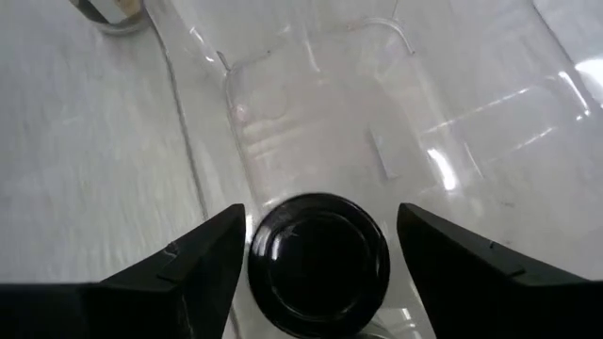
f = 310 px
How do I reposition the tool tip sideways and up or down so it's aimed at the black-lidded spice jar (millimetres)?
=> left 4 mm and down 9 mm
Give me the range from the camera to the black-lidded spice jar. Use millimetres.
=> 100 mm
